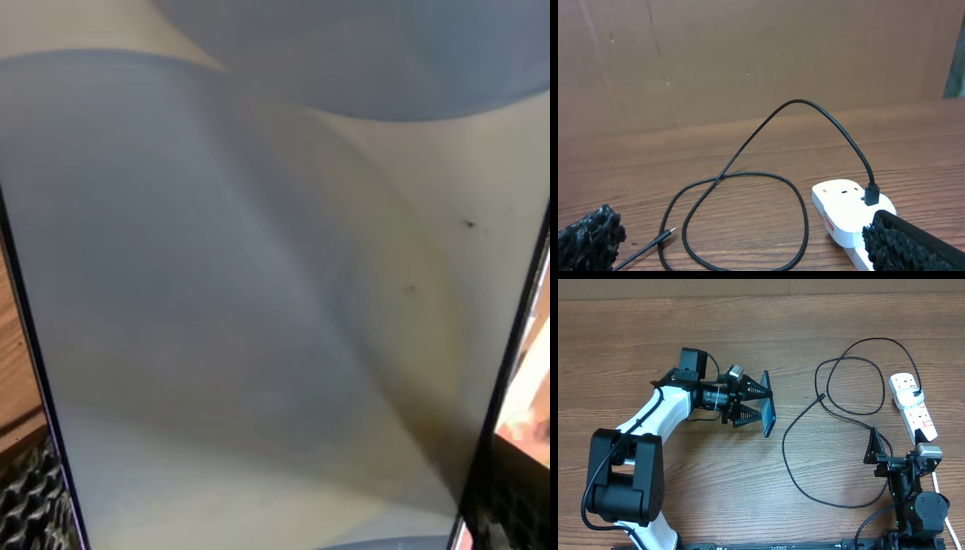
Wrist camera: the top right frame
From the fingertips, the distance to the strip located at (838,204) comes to 20.7 centimeters.
